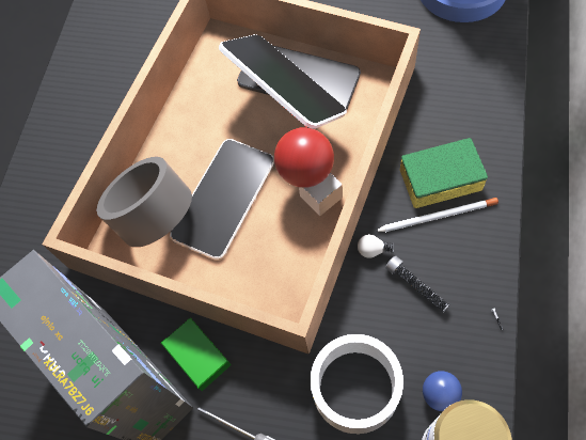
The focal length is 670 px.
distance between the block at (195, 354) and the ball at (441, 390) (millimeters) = 257
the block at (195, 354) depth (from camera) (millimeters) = 714
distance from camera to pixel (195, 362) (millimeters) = 710
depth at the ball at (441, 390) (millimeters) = 662
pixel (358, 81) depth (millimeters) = 862
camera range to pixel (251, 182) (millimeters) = 804
